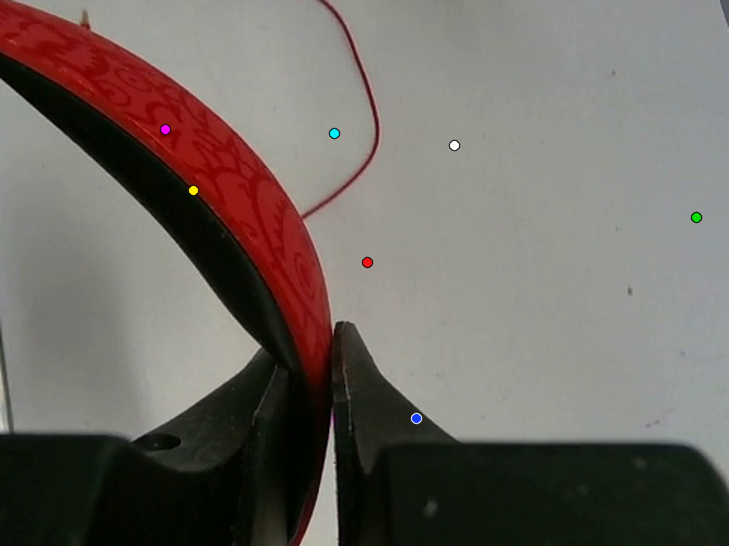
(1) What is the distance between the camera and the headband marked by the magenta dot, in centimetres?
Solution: 10.0 centimetres
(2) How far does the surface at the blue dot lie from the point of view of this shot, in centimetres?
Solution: 9.5 centimetres
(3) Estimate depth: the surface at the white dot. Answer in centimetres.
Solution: 49.0 centimetres
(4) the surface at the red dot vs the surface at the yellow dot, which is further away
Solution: The surface at the red dot
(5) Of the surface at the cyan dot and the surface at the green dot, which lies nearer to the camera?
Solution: The surface at the cyan dot
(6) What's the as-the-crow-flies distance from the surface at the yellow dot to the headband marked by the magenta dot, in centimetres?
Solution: 1.2 centimetres
